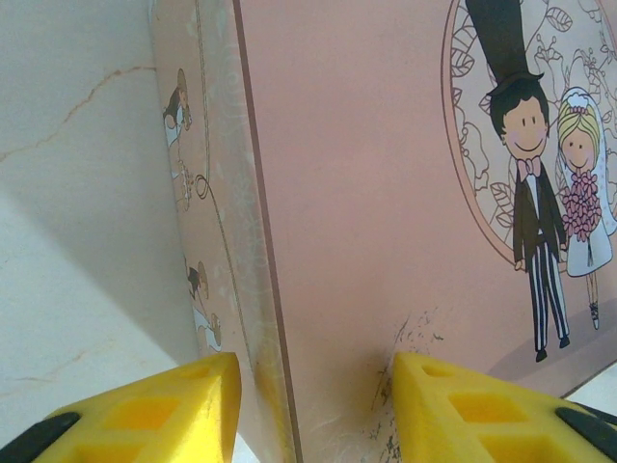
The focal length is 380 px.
closest to lens, the spot at pixel x=443, y=246 or the spot at pixel x=23, y=141 - The spot at pixel x=443, y=246
camera-to-spot at pixel x=61, y=157 distance - 5.1 inches
depth offset the spot at pixel x=150, y=219 relative to the spot at pixel x=212, y=224 - 1.5 inches
estimated 3D distance, the spot at pixel x=443, y=246 to the spot at pixel x=150, y=219 - 4.1 inches
the spot at pixel x=258, y=177 observed depth - 3.0 inches
